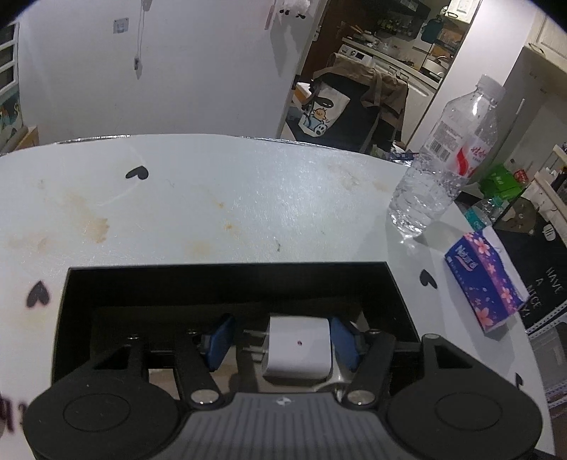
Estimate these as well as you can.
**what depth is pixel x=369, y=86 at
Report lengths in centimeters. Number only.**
84.0

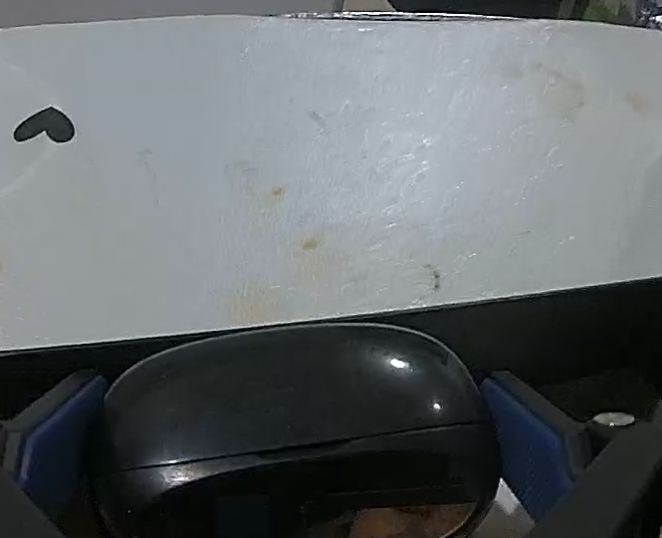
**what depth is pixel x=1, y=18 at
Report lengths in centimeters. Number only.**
94.6

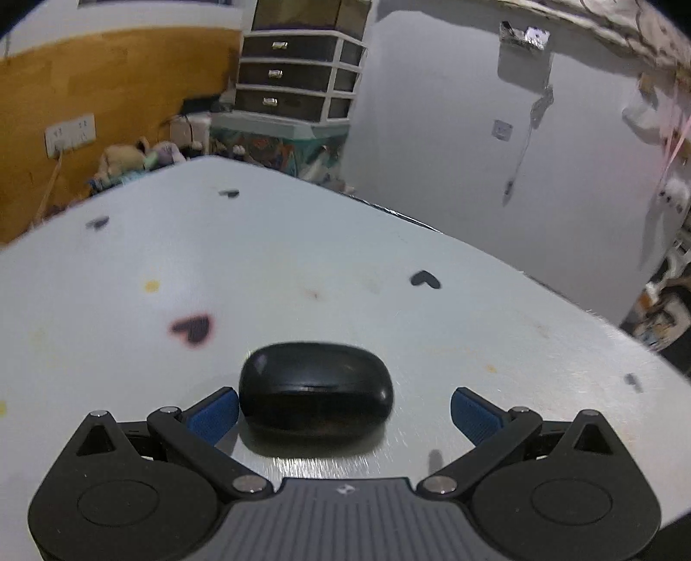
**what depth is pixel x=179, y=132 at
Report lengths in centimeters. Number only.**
81.6

